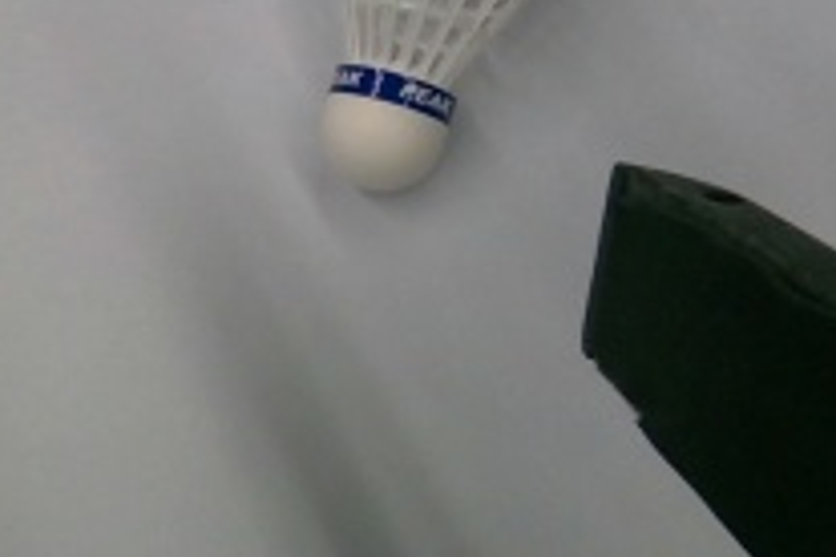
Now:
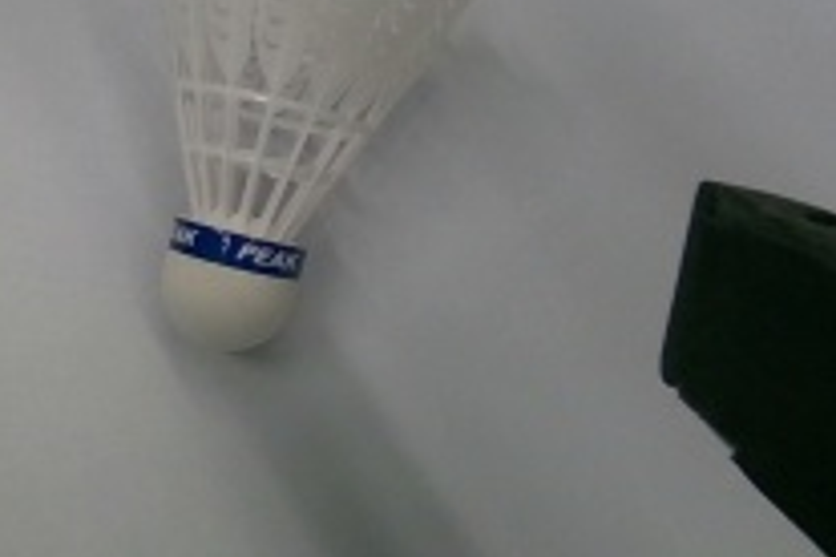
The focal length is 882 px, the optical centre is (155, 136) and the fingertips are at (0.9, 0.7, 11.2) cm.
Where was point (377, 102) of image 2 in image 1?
out of view
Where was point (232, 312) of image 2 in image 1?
[390, 149]
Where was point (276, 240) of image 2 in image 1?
[435, 83]
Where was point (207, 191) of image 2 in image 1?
[372, 39]
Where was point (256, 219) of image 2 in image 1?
[418, 64]
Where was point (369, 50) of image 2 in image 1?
out of view
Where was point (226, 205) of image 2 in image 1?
[390, 50]
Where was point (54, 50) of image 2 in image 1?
out of view
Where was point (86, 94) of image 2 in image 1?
out of view
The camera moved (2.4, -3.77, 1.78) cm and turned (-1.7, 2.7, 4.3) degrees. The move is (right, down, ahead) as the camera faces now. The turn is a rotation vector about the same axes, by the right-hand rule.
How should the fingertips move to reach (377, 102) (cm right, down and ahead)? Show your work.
In image 1: out of view, so can't triangulate
Estimated depth ≈ 15.7 cm
Right of the camera = (x − centre x) × depth / focal length = (377 − 155) × 15.7 / 882 = 4.0 cm
Down from the camera = (y − centre y) × depth / focal length = (102 − 136) × 15.7 / 882 = -0.6 cm
From the fingertips = (right, down, depth) − fingertips = (4.0, -0.6, 15.7) − (0.9, 0.7, 11.2) = (3.1, -1.3, 4.5) cm
Would closing now pinch that exact spot? no
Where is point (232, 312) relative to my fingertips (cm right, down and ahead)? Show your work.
In image 1: (390, 149)
Lens distortion: small
Without the rotation = (390, 149) rotated by (1.7, -2.7, -4.3) degrees = (345, 107)
Disparity in y = 107 − 312 = -205 px
Pixels from centre = 107 − 136 = -29 px
Depth = (focal length × move down − pixels from centre × move ahead) / disparity = (882 × (-3.77) − (-29) × 1.78) / (-205) = (-3325.14 − (-51.62)) / (-205) = -3273.52 / (-205) = 16.0 cm
Right of the camera = (x − centre x) × depth / focal length = (232 − 155) × 16.0 / 882 = 1.4 cm
Down from the camera = (y − centre y) × depth / focal length = (312 − 136) × 16.0 / 882 = 3.2 cm
From the fingertips = (right, down, depth) − fingertips = (1.4, 3.2, 16.0) − (0.9, 0.7, 11.2) = (0.5, 2.5, 4.8) cm
Would closing now pinch that exact spot? no
